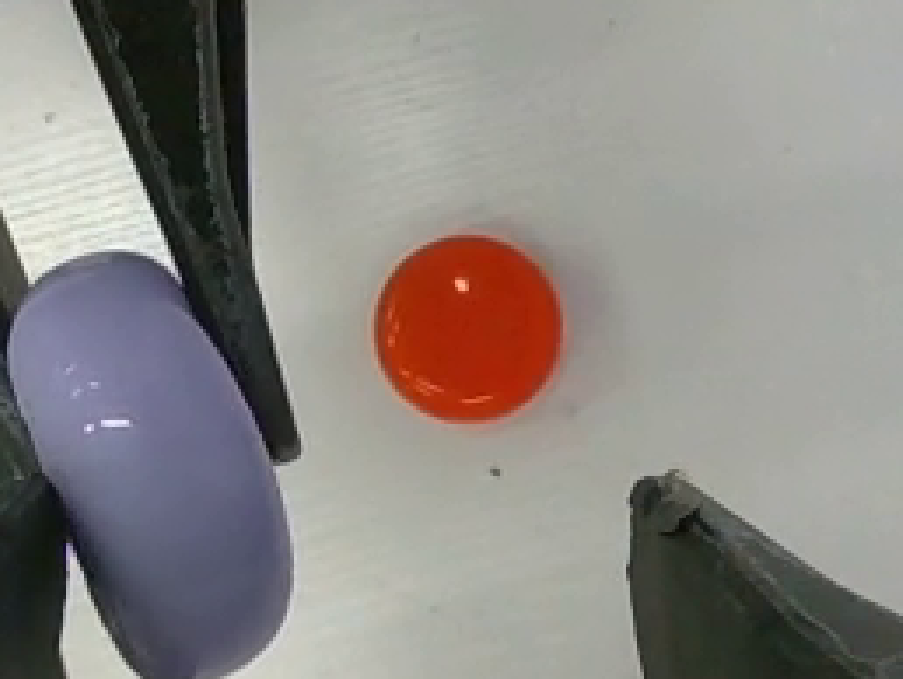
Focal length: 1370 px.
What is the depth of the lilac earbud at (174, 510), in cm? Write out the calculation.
Actual size ≈ 4.9 cm
Opposite edges: (73, 260), (237, 666)
Size in the image = √((237 - 73)² + (666 - 260)²) = 438 px
Depth = focal length × actual size / size in the image = 1370 × 4.9 / 438 = 15.3 cm
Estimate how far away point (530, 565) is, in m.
0.362
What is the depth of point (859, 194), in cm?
36.2
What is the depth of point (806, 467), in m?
0.357
